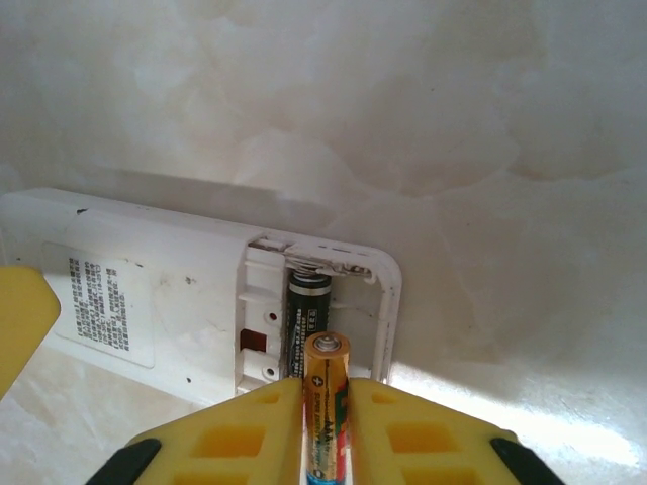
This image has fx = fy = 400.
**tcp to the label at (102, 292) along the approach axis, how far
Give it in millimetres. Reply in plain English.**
About 27 mm, forward only.

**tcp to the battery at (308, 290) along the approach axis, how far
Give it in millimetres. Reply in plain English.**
About 12 mm, forward only.

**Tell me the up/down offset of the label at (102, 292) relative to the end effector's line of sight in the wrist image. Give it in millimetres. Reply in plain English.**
I'd say 12 mm up.

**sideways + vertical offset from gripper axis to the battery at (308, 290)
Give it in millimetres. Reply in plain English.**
Move 4 mm to the left and 22 mm up.

